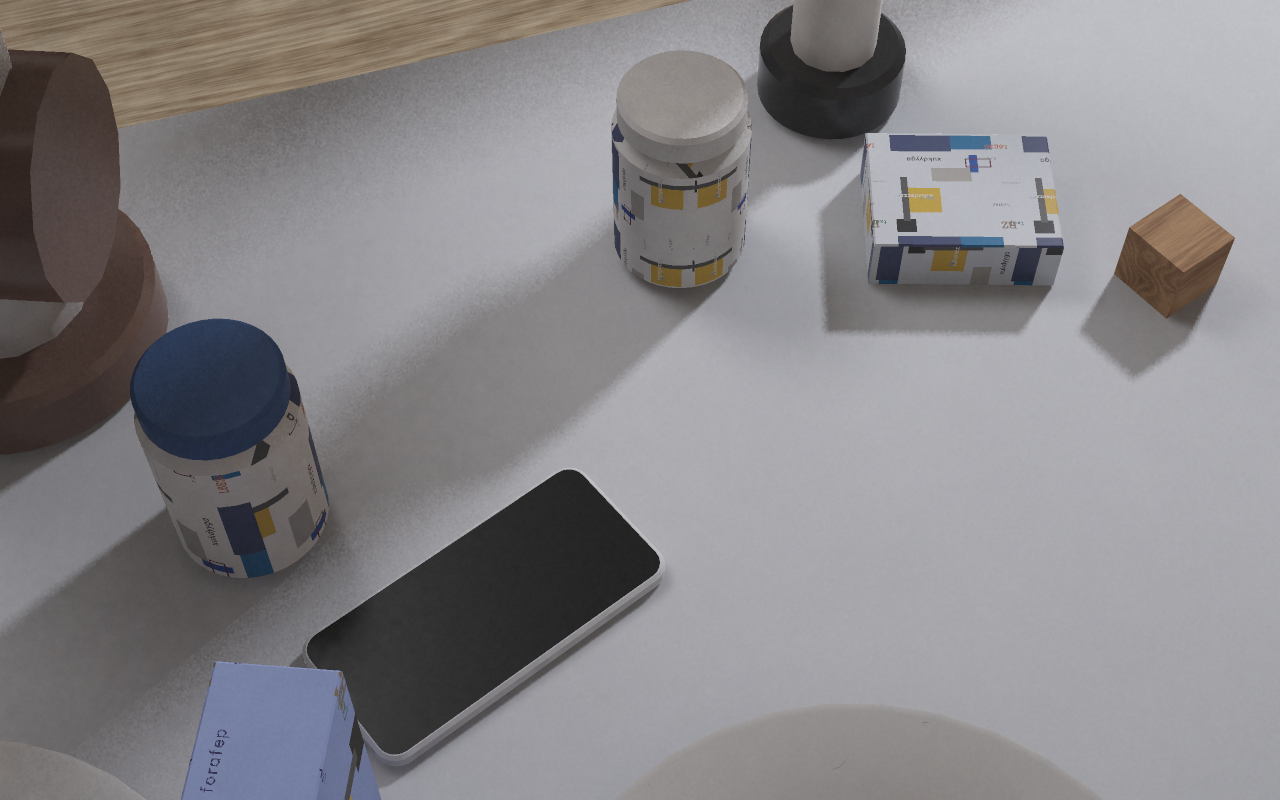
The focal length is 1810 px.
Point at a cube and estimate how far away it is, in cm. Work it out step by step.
Location: (1173, 255)
Opposite edges: (1139, 295), (1207, 215)
Size in the image = √((1207 − 1139)² + (295 − 215)²) = 105 px
Physical size ≈ 4.7 cm
Depth = focal length × physical size ÷ size in the image = 1810 × 4.7 ÷ 105 = 81.0 cm
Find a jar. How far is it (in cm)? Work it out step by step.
Location: (680, 168)
Opposite edges: (681, 50), (681, 287)
Size in the image = 287 − 50 = 237 px
Physical size ≈ 10.9 cm
Depth = focal length × physical size ÷ size in the image = 1810 × 10.9 ÷ 237 = 83.2 cm
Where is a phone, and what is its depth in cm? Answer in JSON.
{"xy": [485, 613], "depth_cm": 73.7}
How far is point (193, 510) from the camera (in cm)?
71.0
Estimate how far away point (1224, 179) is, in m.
0.882
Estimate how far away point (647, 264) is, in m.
0.829
